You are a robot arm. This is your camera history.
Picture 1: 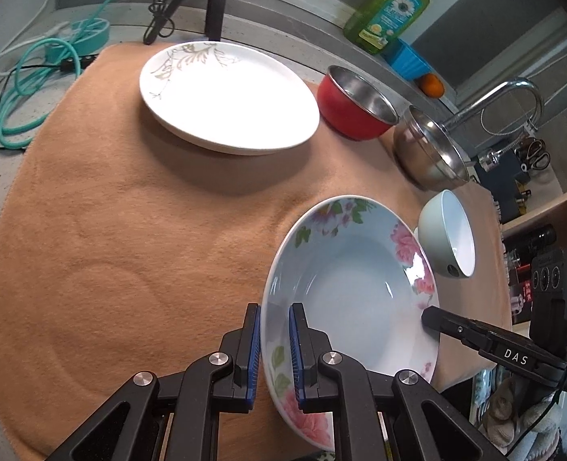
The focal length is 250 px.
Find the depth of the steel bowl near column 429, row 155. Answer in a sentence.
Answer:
Along the camera's viewing axis, the steel bowl near column 429, row 155 is 272 millimetres out.
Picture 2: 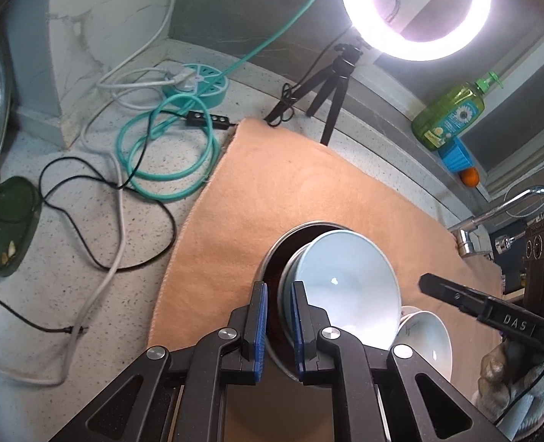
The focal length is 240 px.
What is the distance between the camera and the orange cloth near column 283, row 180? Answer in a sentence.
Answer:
In this image, the depth of the orange cloth near column 283, row 180 is roughly 298 millimetres.
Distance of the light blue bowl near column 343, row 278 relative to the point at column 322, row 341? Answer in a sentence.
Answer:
The straight-line distance between the point at column 322, row 341 and the light blue bowl near column 343, row 278 is 106 millimetres.
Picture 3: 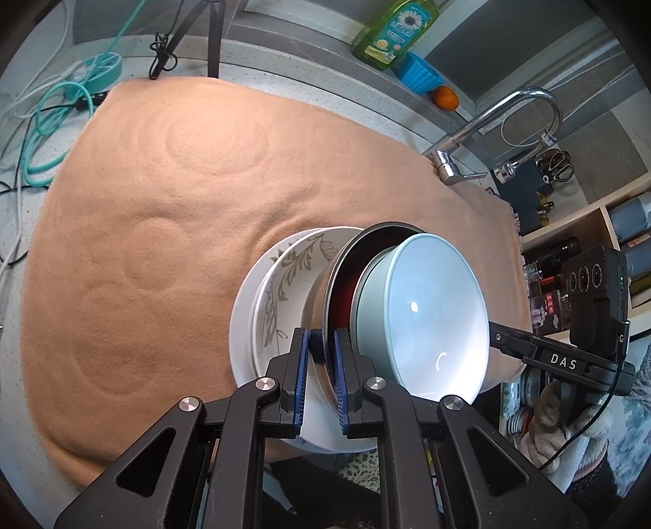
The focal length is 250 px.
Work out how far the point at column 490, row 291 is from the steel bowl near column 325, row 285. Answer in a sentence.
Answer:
The distance from the point at column 490, row 291 to the steel bowl near column 325, row 285 is 434 millimetres.
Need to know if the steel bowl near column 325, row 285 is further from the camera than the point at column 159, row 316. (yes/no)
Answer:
No.
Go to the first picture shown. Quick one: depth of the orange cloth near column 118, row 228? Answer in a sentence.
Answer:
From the lens, the orange cloth near column 118, row 228 is about 141 millimetres away.
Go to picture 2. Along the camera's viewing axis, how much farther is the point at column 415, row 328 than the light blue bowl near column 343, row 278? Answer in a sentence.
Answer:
Seen from the camera, the point at column 415, row 328 lies further off than the light blue bowl near column 343, row 278 by about 76 millimetres.
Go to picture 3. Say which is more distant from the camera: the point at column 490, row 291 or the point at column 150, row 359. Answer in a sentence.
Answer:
Checking the point at column 490, row 291 against the point at column 150, row 359, the farther from the camera turns out to be the point at column 490, row 291.
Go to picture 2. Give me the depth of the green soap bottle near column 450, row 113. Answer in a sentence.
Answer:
The distance between the lens and the green soap bottle near column 450, row 113 is 366 millimetres.
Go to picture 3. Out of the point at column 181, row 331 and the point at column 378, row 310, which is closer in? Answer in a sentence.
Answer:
The point at column 181, row 331 and the point at column 378, row 310 differ in depth, and the closer of them is the point at column 378, row 310.
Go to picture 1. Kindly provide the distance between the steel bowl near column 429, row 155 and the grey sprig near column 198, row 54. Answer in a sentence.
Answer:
The distance separating the steel bowl near column 429, row 155 and the grey sprig near column 198, row 54 is roughly 306 millimetres.
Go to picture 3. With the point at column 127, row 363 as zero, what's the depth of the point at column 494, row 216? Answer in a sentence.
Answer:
The depth of the point at column 494, row 216 exceeds that of the point at column 127, row 363 by 377 millimetres.
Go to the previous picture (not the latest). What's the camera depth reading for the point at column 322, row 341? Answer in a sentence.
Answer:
The distance between the lens and the point at column 322, row 341 is 74 millimetres.
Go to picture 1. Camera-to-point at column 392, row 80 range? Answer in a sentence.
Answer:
As far as I can tell, the point at column 392, row 80 is 435 millimetres from the camera.
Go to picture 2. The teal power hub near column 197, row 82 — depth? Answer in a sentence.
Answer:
The picture puts the teal power hub near column 197, row 82 at a depth of 320 millimetres.
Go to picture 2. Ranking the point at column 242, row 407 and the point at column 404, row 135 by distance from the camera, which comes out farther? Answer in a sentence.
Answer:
Depth comparison of the point at column 242, row 407 and the point at column 404, row 135: the farther is the point at column 404, row 135.
